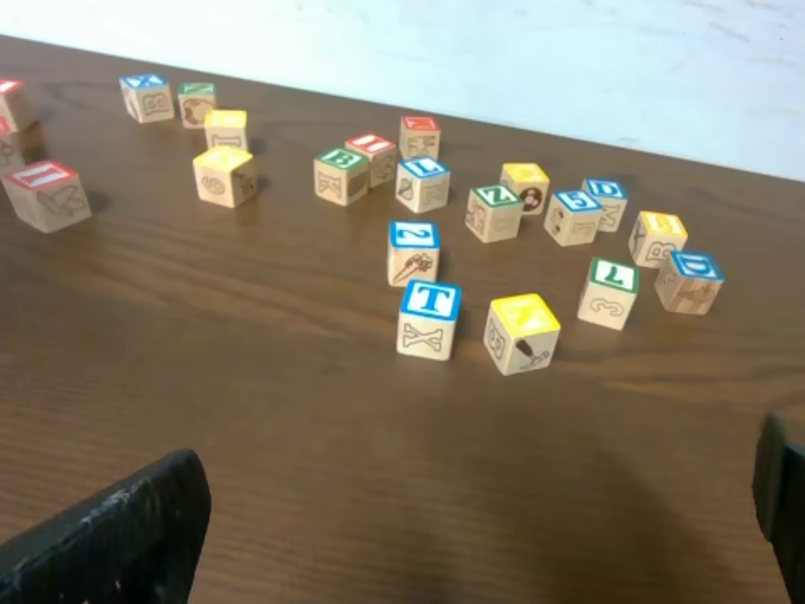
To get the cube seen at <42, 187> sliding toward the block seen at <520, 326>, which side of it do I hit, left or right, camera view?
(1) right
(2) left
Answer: 2
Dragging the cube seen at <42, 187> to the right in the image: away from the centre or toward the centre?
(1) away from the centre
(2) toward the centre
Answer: 2
